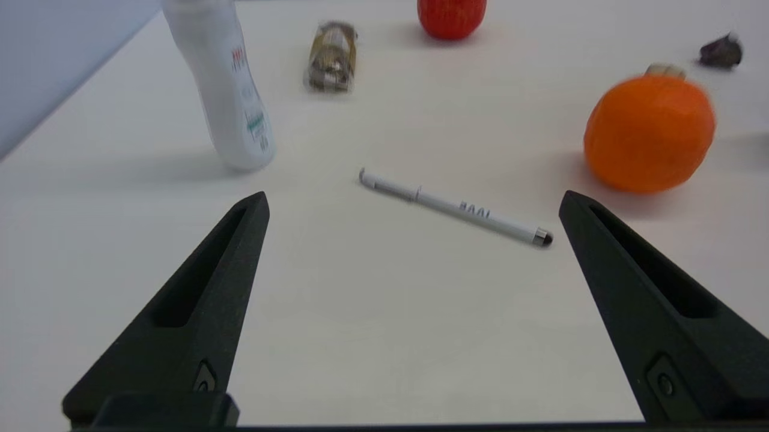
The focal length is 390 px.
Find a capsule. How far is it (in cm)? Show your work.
Position in the image: (720, 51)
Edges: (713, 41), (728, 70)
Span in pixels = sqrt((728 - 713)^2 + (70 - 41)^2) = 33 px
Real span ≈ 3.4 cm
Distance from the camera = focal length * real span / span in pixels = 390 * 3.4 / 33 = 40.2 cm
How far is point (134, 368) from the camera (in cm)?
6.4
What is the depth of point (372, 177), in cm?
27.8
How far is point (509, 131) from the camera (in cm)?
32.4
